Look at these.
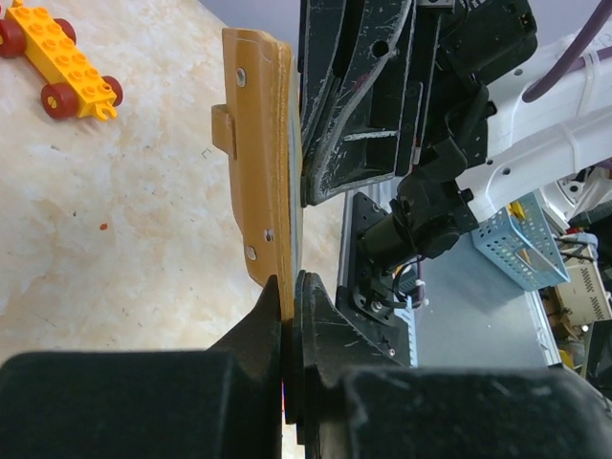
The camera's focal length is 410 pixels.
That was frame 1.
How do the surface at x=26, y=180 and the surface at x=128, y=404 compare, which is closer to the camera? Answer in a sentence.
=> It looks like the surface at x=128, y=404 is nearer.
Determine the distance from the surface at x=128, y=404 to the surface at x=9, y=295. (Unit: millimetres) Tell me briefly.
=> About 276 millimeters.
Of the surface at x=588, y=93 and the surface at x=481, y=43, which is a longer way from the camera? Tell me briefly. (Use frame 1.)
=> The surface at x=588, y=93, I'd say.
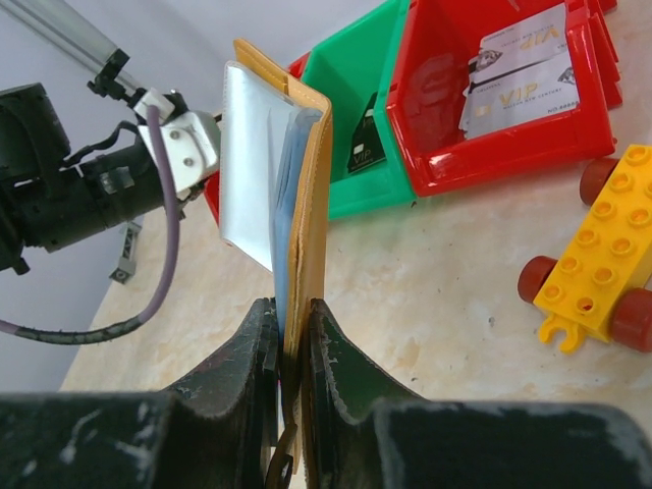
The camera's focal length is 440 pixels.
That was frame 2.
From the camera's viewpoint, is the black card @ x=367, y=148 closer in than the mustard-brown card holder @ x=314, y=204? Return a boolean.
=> False
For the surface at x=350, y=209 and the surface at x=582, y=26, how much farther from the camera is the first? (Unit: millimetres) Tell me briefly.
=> Roughly 135 millimeters.
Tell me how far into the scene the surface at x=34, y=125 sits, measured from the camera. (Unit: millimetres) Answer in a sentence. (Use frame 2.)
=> It's roughly 290 millimeters from the lens.
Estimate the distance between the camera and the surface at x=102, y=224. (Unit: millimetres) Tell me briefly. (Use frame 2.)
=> Estimated at 344 millimeters.
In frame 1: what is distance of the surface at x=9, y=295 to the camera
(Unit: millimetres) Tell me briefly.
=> Around 247 millimeters.
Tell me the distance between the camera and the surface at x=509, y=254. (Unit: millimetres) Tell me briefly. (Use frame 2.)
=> Around 278 millimeters.
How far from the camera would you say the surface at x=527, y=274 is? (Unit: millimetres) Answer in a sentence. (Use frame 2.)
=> That's 236 millimeters.
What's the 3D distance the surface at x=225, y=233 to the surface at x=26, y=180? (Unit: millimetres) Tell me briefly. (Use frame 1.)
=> About 168 millimeters apart.
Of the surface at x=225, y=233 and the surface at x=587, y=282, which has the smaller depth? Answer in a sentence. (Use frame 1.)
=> The surface at x=225, y=233 is nearer.
